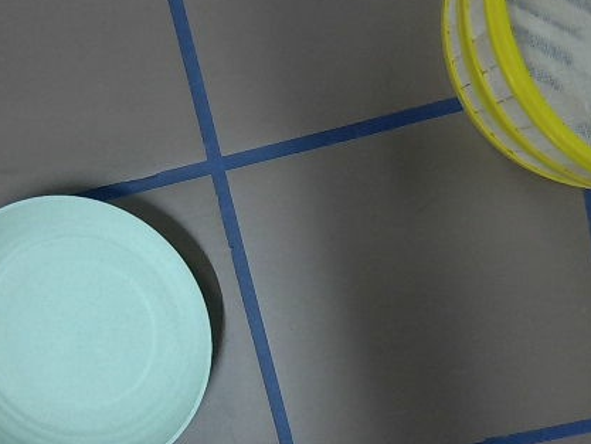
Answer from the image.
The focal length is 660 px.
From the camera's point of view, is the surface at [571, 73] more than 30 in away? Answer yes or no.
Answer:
no
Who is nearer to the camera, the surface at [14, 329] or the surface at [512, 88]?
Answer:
the surface at [512, 88]
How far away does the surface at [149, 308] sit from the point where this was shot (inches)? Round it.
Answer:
18 in
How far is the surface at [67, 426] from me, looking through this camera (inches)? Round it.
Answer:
19 in
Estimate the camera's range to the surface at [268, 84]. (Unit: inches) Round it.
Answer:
18 in
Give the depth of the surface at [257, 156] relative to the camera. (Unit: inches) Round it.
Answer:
18 in
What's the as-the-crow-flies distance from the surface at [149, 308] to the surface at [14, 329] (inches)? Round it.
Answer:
4 in
